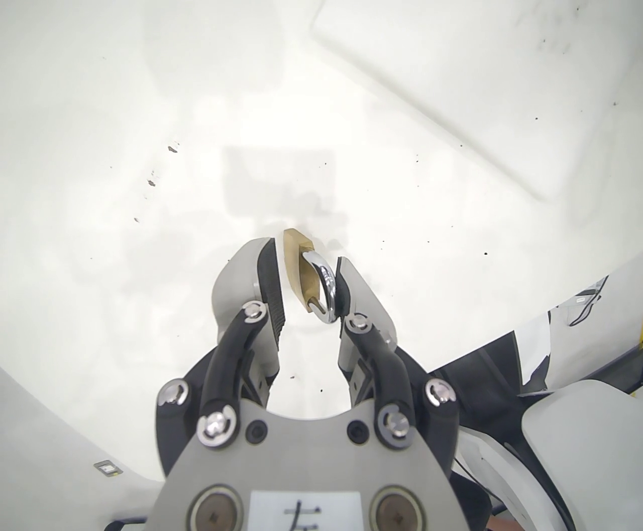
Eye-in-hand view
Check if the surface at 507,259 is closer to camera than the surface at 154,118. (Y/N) N
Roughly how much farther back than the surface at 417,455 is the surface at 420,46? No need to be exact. 7 cm
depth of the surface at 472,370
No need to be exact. 62 cm
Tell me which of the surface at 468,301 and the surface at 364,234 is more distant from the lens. the surface at 468,301
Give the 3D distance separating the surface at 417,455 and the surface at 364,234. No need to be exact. 13 cm
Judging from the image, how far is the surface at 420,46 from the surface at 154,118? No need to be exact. 15 cm
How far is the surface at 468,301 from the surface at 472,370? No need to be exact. 57 cm
